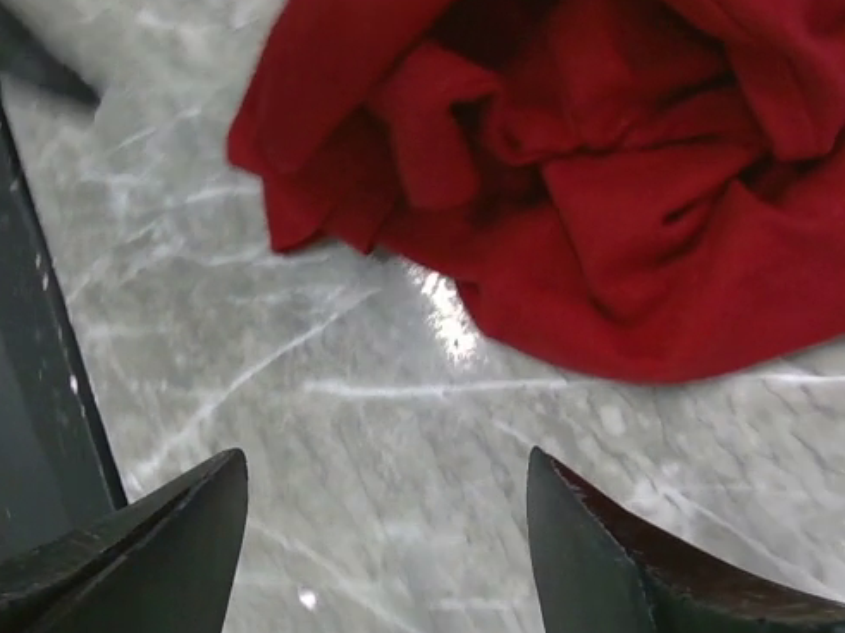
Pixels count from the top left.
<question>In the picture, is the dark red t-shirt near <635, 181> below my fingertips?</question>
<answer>No.</answer>
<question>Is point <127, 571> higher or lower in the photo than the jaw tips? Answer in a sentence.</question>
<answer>In the photo, point <127, 571> appears lower than the jaw tips.</answer>
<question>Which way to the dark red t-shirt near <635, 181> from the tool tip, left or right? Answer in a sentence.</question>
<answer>For alignment with the dark red t-shirt near <635, 181>, the direction of travel is right.</answer>
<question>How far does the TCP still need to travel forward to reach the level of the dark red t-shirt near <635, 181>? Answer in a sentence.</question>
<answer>The dark red t-shirt near <635, 181> lies ahead of the gripper tips, along the gripper axis, by 7.9 cm.</answer>
